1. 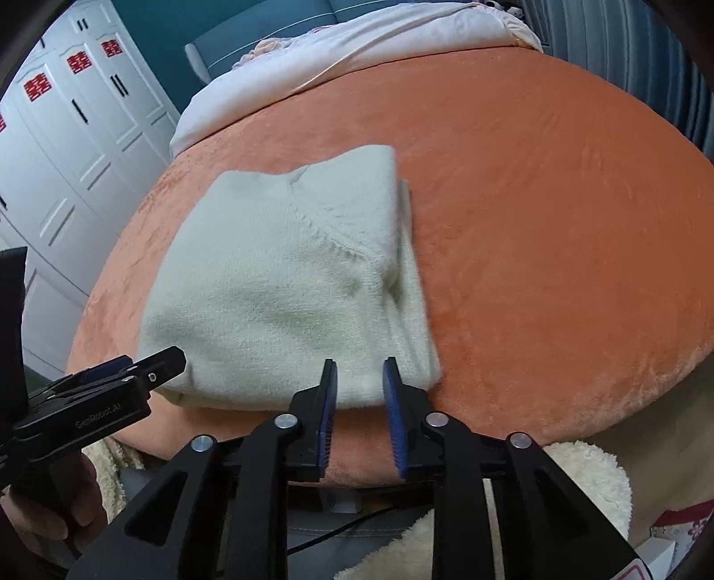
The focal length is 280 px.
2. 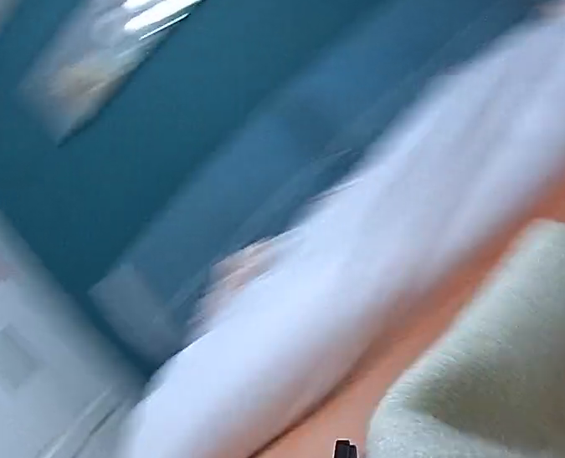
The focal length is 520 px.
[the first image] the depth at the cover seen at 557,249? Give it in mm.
approx. 189 mm

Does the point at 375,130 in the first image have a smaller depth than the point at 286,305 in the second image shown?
yes

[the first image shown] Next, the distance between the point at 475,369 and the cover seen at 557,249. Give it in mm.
approx. 131 mm

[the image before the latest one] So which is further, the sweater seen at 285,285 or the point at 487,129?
the point at 487,129

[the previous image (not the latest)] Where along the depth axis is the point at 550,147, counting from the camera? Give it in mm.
approx. 260 mm

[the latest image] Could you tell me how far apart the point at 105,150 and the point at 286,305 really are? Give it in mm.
approx. 1136 mm

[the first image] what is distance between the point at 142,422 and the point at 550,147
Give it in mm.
approx. 623 mm

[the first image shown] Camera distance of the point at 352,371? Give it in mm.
approx. 151 mm

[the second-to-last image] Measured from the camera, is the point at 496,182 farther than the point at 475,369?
yes

